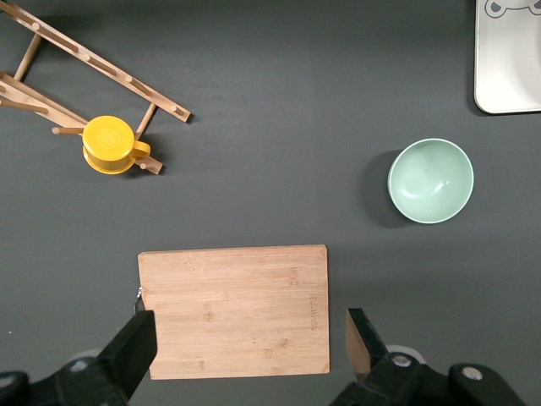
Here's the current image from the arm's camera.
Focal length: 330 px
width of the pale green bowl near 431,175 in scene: 135 mm.
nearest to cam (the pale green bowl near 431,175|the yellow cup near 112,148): The yellow cup.
